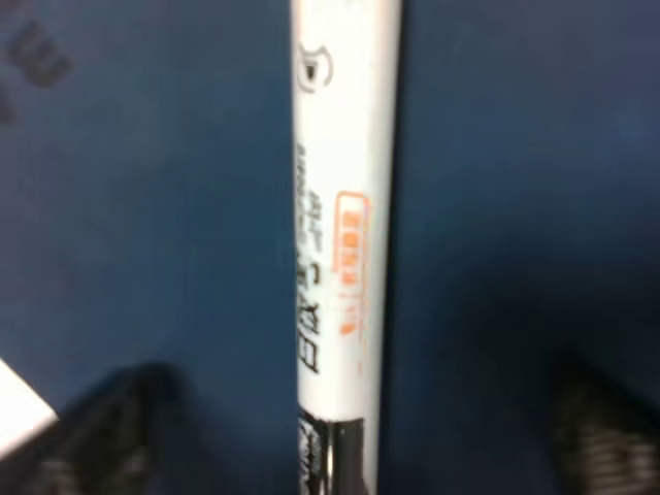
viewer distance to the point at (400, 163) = 10.5 centimeters
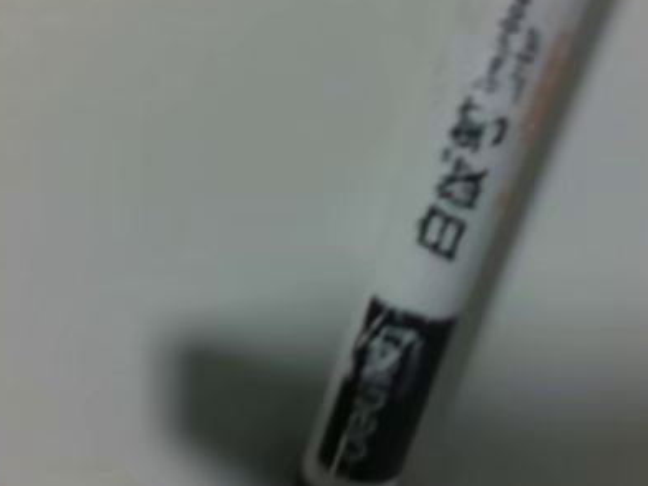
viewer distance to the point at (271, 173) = 14.3 centimeters
